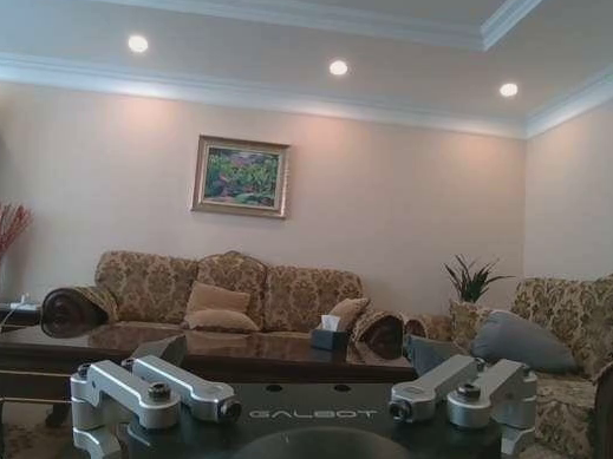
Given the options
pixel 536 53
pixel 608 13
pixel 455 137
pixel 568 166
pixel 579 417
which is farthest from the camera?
pixel 455 137

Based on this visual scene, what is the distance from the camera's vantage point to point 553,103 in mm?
4104

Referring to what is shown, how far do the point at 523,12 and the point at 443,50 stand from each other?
22.75 inches

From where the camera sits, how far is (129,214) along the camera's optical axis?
12.283 feet

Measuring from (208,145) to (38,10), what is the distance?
5.063 feet

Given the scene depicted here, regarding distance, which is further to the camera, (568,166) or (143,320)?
(568,166)

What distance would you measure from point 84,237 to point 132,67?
1.50 meters

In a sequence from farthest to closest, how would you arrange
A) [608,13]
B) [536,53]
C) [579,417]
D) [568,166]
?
1. [568,166]
2. [536,53]
3. [608,13]
4. [579,417]

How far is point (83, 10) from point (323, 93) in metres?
2.02

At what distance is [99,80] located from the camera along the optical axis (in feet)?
12.58

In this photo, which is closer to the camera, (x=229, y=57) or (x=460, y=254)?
(x=229, y=57)

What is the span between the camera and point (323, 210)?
403.8 centimetres

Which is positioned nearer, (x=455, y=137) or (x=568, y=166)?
(x=568, y=166)

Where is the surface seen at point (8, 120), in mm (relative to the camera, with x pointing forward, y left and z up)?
(3664, 2471, 906)

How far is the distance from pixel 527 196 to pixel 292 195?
85.39 inches

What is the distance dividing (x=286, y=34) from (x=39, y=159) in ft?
7.37

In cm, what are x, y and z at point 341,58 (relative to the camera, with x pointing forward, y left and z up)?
(354.8, -26.3, 130.0)

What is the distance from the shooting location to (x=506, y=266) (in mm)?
4260

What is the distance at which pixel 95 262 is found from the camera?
3643mm

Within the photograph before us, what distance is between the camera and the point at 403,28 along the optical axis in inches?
126.87

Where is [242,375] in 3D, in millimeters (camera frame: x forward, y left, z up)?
(1647, 231, -529)

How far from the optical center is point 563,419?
63.87 inches

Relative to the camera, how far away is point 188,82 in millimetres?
3953
